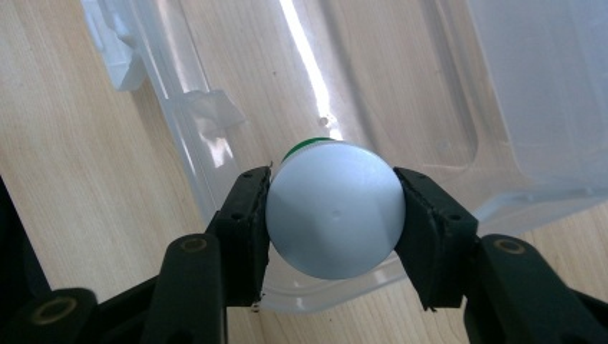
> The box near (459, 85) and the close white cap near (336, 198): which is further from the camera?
The box.
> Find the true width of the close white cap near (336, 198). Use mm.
Around 40 millimetres.
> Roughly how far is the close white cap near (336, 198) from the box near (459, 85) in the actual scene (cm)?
Around 19.0 centimetres.
